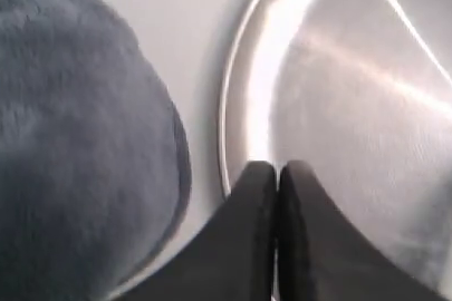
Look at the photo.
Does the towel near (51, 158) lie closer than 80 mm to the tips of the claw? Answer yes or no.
No
